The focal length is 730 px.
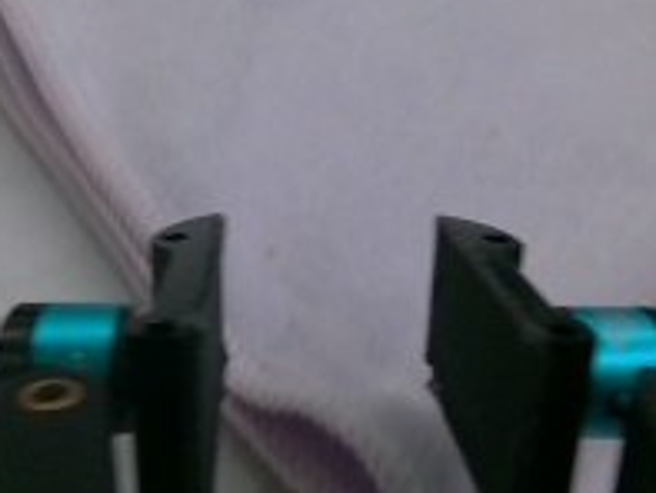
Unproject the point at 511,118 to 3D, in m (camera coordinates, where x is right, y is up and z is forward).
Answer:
(0.051, 0.036, 0.208)

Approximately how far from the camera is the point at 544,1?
0.25 m

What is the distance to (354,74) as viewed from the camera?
0.20 meters

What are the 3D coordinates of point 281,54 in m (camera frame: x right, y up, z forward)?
(-0.013, 0.050, 0.190)

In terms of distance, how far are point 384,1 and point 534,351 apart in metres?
0.17

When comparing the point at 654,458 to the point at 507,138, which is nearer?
the point at 654,458

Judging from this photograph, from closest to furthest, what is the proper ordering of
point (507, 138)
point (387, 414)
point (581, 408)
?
point (581, 408) < point (387, 414) < point (507, 138)

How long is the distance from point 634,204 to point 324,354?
11.4 centimetres

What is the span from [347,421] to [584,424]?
0.03 metres

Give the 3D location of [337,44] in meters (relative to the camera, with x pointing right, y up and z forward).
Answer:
(0.002, 0.056, 0.202)

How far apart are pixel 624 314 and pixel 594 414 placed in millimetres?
13

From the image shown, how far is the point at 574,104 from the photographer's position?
222 millimetres

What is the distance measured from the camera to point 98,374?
2.87 inches

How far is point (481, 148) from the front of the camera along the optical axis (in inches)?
7.70

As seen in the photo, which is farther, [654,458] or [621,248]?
[621,248]

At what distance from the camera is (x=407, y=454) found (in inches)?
4.12

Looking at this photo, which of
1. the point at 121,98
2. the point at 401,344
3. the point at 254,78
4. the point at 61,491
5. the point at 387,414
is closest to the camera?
the point at 61,491

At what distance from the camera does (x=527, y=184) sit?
7.56 inches

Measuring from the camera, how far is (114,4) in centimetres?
17.4

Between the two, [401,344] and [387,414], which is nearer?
[387,414]

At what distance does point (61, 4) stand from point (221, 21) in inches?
1.62

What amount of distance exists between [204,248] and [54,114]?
0.07 meters

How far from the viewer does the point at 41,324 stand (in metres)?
0.07
